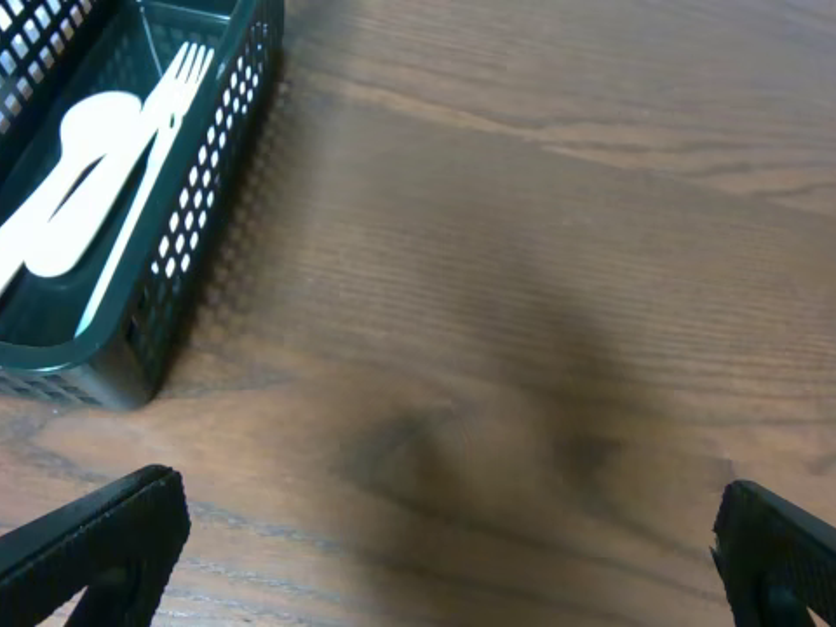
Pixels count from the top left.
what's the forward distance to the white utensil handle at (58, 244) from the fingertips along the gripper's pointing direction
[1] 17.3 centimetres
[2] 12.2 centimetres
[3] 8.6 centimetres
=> 1
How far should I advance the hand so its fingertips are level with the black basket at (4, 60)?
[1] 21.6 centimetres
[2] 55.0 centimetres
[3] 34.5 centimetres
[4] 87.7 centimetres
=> 1
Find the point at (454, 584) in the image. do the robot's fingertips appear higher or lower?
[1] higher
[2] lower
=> 1
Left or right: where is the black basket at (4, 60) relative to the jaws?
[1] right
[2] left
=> 2
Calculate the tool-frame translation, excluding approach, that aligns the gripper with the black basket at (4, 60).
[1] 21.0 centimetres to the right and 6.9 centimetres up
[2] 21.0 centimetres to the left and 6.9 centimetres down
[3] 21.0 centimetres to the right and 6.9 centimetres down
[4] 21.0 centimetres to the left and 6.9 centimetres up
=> 4
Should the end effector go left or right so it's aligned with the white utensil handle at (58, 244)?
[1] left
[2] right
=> 1
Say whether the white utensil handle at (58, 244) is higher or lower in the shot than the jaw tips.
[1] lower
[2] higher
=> 2
